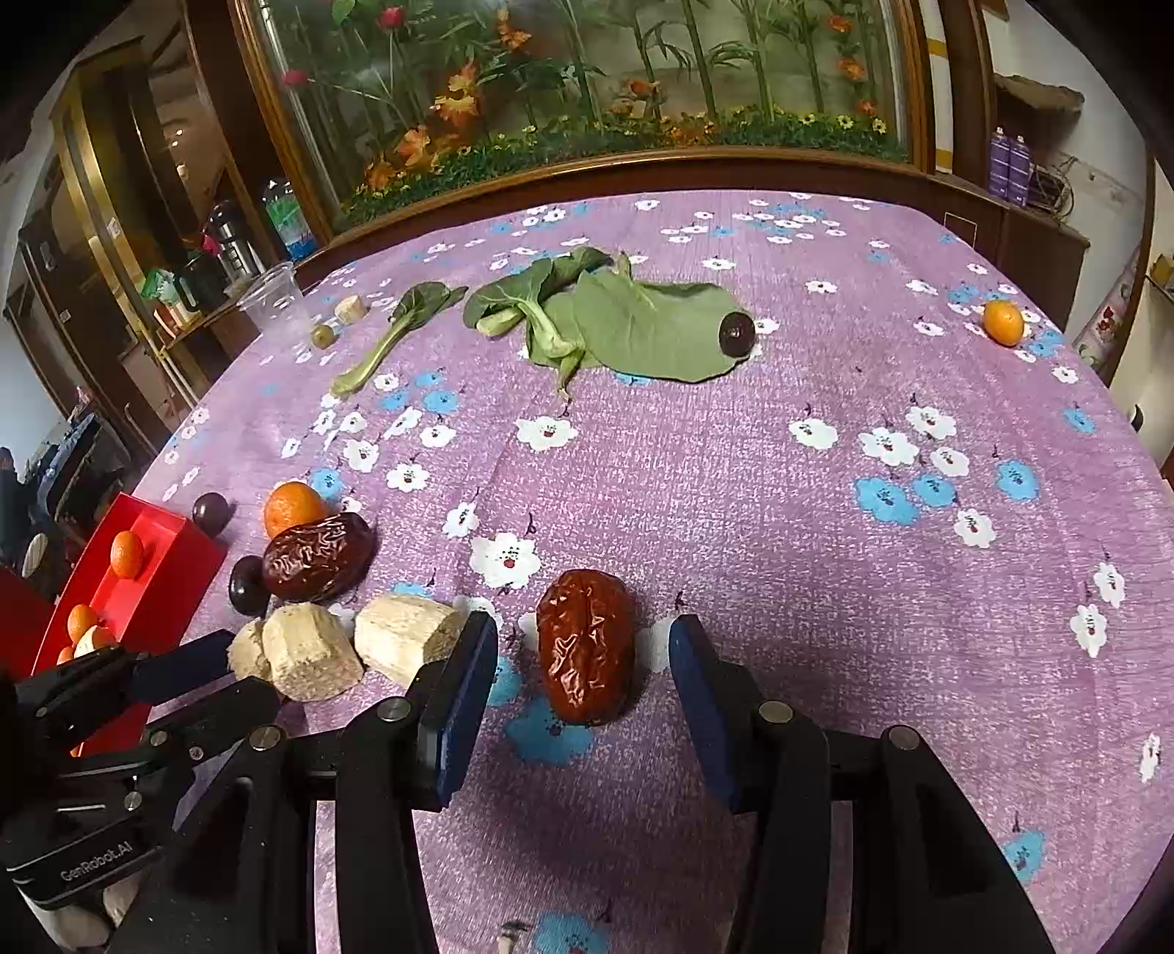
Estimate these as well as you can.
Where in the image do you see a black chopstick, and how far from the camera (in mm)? not found
